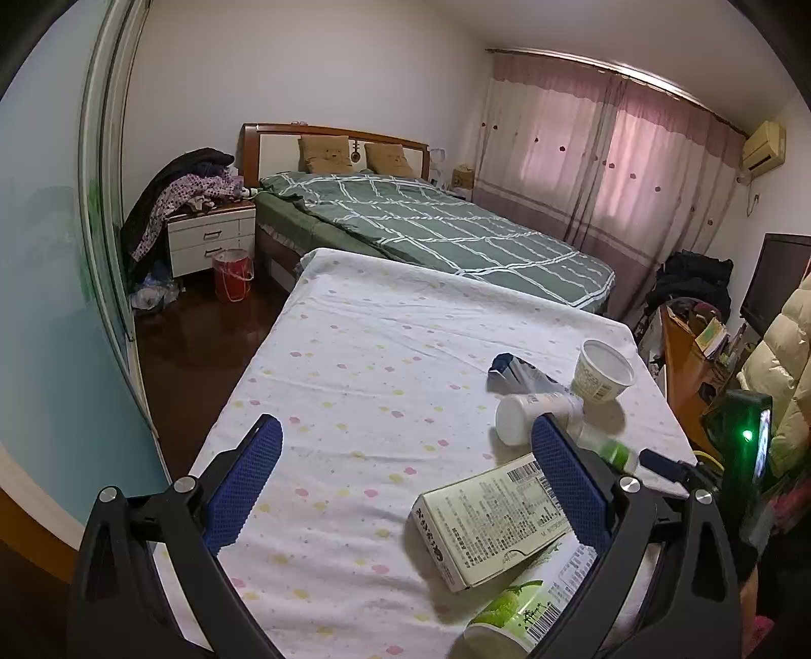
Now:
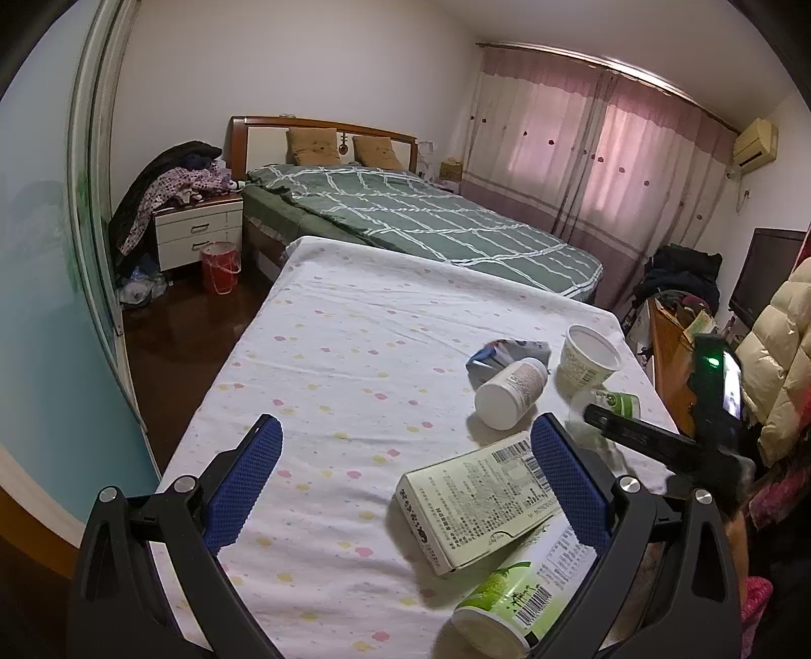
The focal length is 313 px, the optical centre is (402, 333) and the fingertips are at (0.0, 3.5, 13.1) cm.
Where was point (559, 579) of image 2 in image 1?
[569, 596]
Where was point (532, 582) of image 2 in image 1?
[543, 600]
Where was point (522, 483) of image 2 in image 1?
[536, 502]
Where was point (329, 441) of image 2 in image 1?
[346, 460]
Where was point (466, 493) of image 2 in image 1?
[481, 513]
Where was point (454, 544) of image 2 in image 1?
[469, 563]
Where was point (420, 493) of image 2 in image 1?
[436, 513]
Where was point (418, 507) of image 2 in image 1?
[434, 526]
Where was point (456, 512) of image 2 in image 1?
[472, 532]
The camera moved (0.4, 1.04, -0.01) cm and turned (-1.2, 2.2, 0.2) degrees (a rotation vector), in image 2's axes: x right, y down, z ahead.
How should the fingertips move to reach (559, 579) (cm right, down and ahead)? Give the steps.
Match in image 1: (569, 596)
Lens distortion: too large to triangulate
Depth by eye ≈ 11.6 cm
Right of the camera ≈ 8.7 cm
Down from the camera ≈ 13.6 cm
From the fingertips = (right, down, depth) − fingertips = (8.7, 13.6, 11.6) − (0.0, 3.5, 13.1) = (8.7, 10.1, -1.5) cm
Between the fingers? no
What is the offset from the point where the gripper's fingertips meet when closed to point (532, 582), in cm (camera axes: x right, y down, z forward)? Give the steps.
Match in image 1: (543, 600)
Lens distortion: too large to triangulate
Depth by eye ≈ 11.4 cm
Right of the camera ≈ 6.8 cm
Down from the camera ≈ 13.0 cm
From the fingertips = (right, down, depth) − fingertips = (6.8, 13.0, 11.4) − (0.0, 3.5, 13.1) = (6.8, 9.5, -1.7) cm
Between the fingers? no
